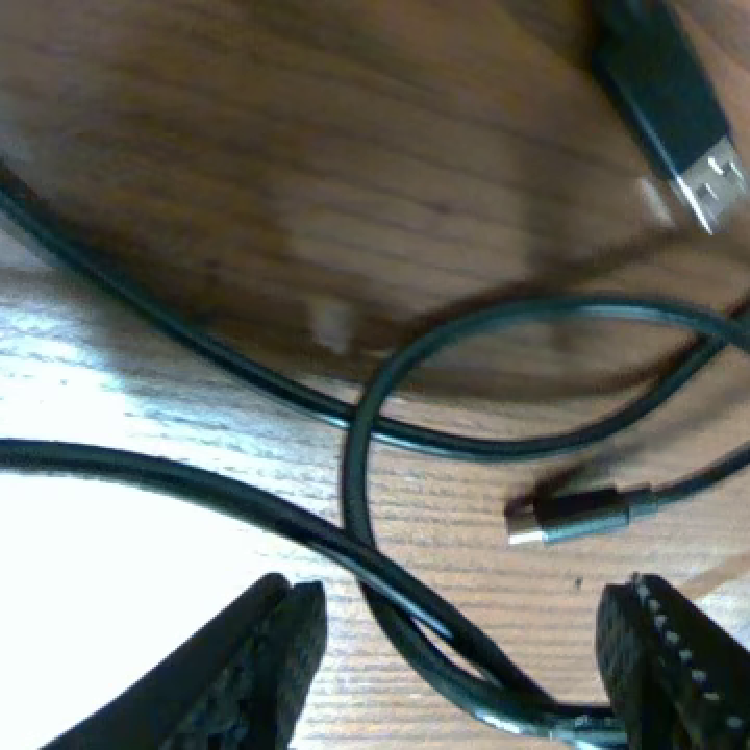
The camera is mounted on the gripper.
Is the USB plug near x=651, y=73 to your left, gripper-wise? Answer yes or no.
no
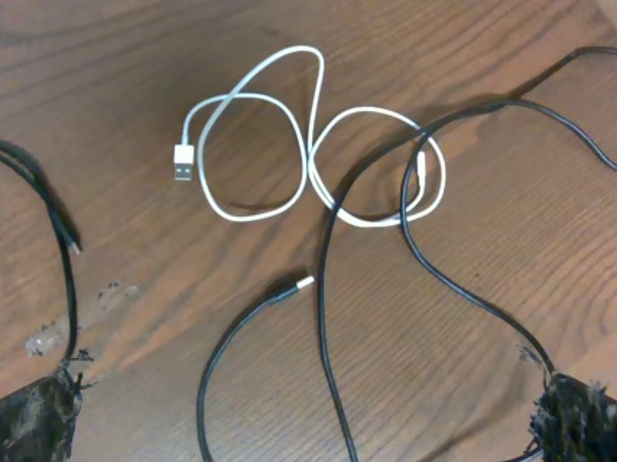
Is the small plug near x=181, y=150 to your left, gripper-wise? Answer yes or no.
yes
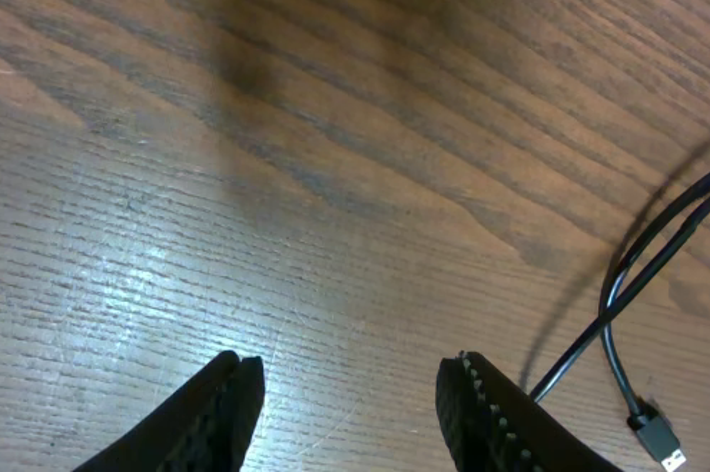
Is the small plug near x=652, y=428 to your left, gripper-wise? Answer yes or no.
no
